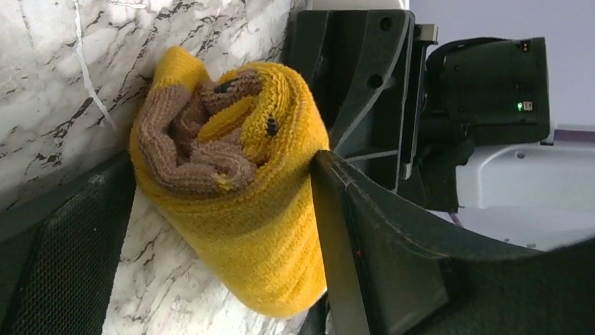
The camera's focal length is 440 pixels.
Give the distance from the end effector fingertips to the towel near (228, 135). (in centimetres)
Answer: 1.2
